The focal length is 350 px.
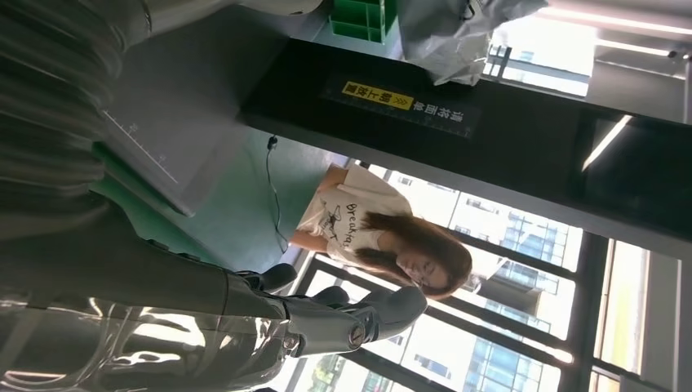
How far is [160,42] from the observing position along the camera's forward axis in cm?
32.2

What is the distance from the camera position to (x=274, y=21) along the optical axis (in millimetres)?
466

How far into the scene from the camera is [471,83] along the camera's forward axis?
442mm

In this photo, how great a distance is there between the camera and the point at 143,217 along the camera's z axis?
41.7 centimetres

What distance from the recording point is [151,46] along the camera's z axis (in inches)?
12.43
